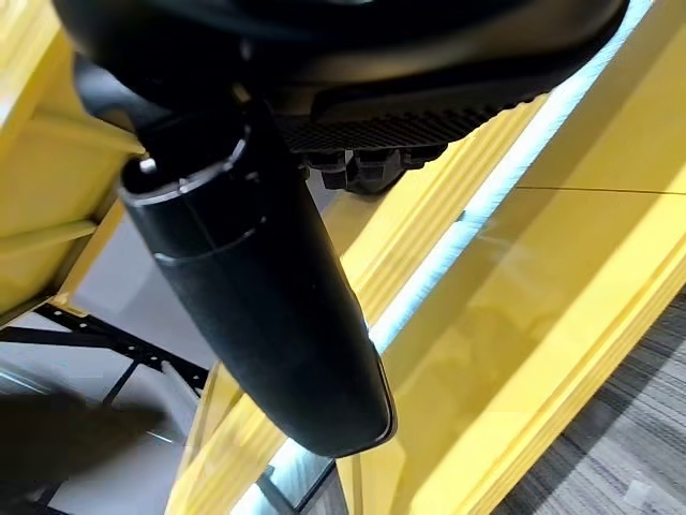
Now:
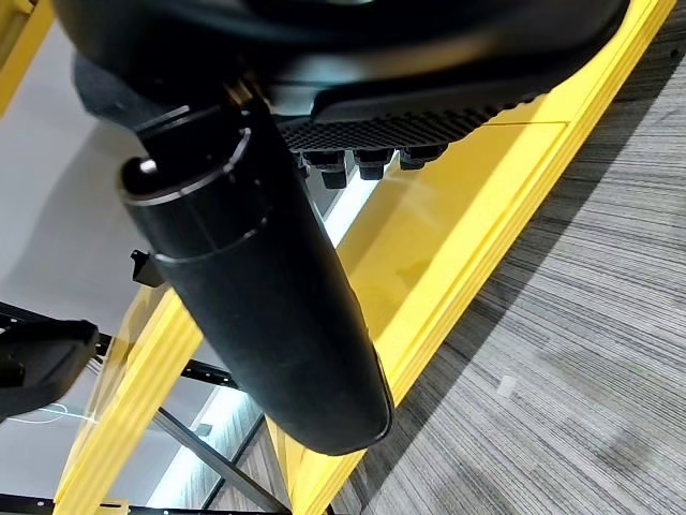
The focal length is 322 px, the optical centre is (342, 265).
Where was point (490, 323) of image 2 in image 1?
[613, 412]
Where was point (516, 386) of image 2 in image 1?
[649, 496]
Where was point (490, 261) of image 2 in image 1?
[625, 344]
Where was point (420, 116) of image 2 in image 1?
on the gripper
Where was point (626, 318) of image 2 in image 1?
out of view
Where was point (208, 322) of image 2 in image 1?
on the gripper
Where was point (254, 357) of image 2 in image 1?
on the gripper
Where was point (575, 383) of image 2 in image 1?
out of view
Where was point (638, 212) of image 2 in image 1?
out of view
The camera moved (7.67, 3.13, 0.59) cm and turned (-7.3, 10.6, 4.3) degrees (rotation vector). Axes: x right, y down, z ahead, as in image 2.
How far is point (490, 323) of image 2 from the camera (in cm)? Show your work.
In image 1: (613, 412)
Lens distortion: small
With the camera's turn undone = (613, 412) rotated by (7.3, -10.6, -4.3) degrees = (523, 336)
Parallax in x = 523 - 490 = 33 px
Pixels from centre = 523 - 342 = 181 px
Depth = (focal length · move right - pixels from centre · move ahead) / parallax = (322 · 7.67 - 181 · 0.59) / 33 = (2469.74 - 106.79) / 33 = 2362.95 / 33 = 71.6 cm
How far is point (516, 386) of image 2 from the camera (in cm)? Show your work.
In image 1: (649, 496)
Lens distortion: too large to triangulate
Estimated depth ≈ 62.1 cm
